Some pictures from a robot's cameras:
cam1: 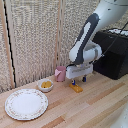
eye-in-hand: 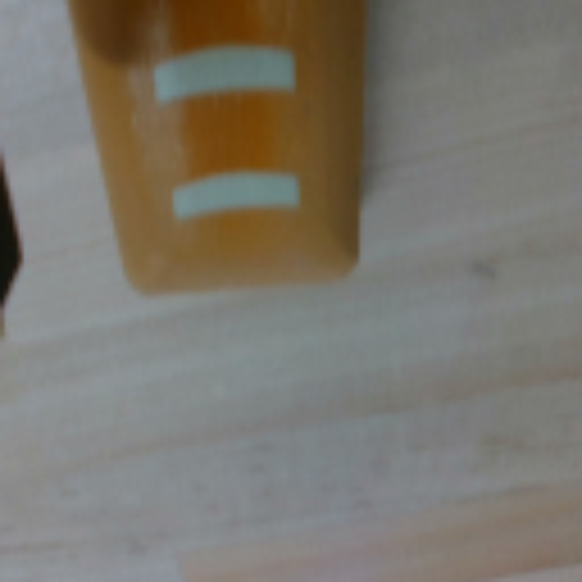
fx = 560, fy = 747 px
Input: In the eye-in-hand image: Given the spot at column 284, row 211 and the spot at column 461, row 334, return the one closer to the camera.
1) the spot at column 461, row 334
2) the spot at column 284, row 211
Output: 2) the spot at column 284, row 211
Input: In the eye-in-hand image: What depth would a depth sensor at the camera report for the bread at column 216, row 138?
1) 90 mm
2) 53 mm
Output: 1) 90 mm
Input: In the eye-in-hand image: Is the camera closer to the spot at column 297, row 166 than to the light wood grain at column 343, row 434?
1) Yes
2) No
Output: 1) Yes
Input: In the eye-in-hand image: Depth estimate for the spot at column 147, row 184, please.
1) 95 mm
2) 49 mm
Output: 1) 95 mm
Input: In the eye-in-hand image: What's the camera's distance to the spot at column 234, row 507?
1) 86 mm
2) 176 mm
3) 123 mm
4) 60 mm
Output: 2) 176 mm
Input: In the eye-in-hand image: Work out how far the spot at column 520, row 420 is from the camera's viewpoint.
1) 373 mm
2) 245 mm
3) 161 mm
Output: 3) 161 mm
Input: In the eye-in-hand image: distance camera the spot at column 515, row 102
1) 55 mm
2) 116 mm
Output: 2) 116 mm
